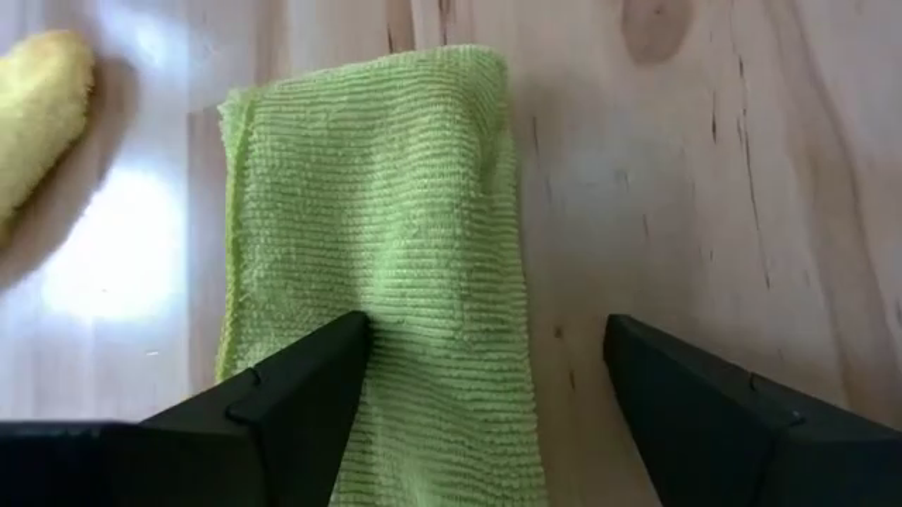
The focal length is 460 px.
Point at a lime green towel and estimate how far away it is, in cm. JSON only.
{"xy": [371, 226], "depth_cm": 11.0}
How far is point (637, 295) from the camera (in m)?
0.111
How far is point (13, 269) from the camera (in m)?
0.177
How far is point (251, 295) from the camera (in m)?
0.115
